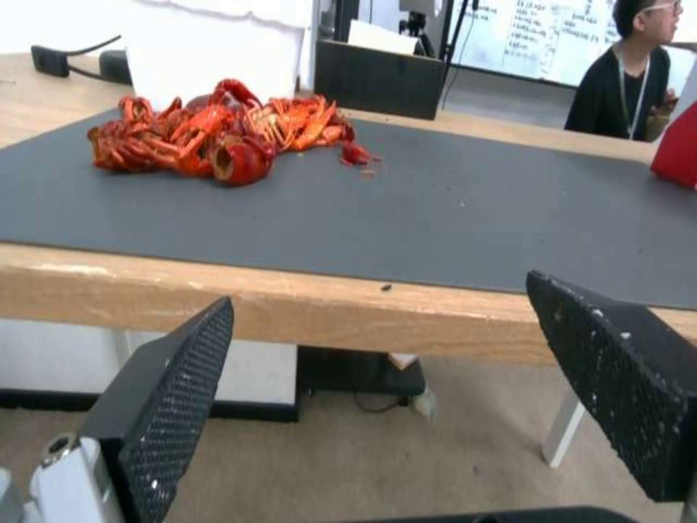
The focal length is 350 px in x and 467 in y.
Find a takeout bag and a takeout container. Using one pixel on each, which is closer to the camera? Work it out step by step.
Takeout bag: at (674, 164), depth ≈ 49.4 cm
Takeout container: at (185, 44), depth ≈ 34.6 cm
Compare the depths: 34.6 < 49.4
Answer: takeout container
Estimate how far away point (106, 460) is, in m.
0.07
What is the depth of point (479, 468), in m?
1.06
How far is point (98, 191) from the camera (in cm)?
22.3
